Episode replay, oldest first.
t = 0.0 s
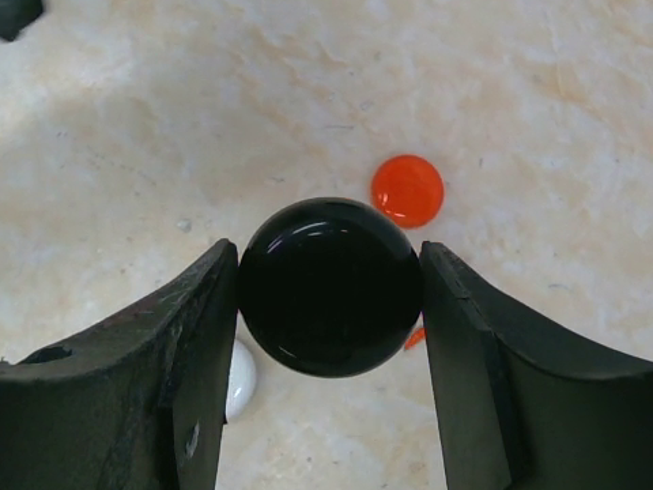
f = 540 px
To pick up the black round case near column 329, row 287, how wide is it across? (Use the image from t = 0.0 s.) 1.8 inches
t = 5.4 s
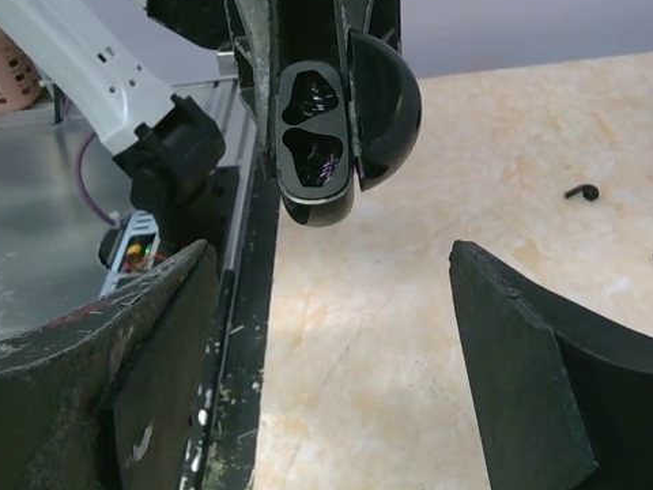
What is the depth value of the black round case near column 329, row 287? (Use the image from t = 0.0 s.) 5.2 inches
